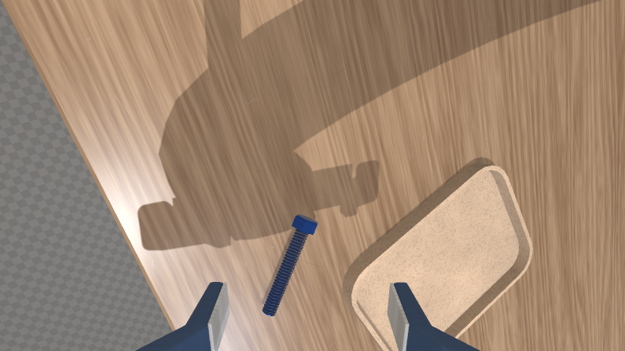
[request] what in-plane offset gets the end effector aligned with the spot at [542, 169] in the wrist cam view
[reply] Right 174 millimeters; up 15 millimeters.
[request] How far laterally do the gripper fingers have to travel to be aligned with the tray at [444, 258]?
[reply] Right 93 millimeters.
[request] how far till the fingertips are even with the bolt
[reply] 44 millimeters.
